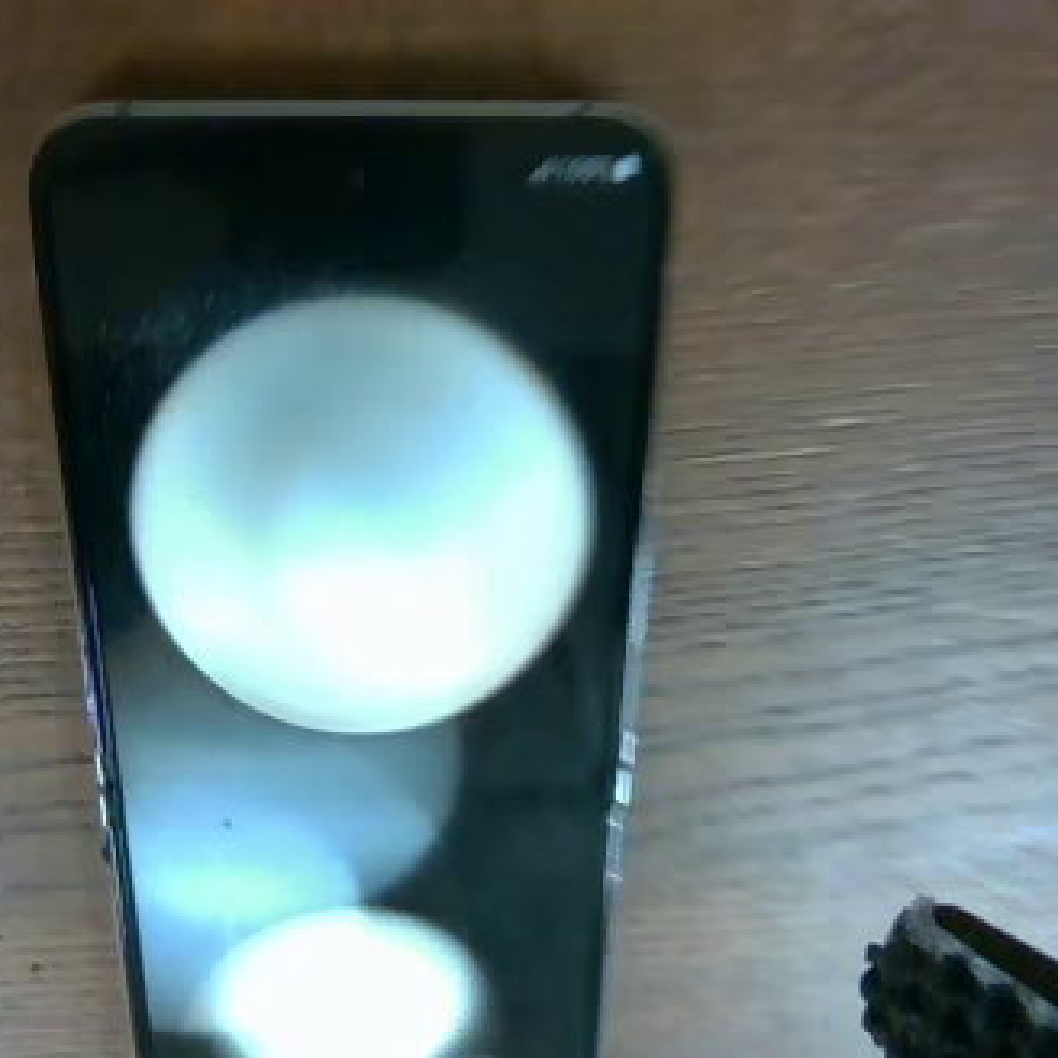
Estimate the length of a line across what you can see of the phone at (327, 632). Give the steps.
True span ≈ 7.4 cm
Edge pixels: (82, 632), (640, 632)
Span in pixels = 640 - 82 = 558 px
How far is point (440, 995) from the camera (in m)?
0.160
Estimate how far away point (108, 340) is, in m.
0.123
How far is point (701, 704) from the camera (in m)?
0.154
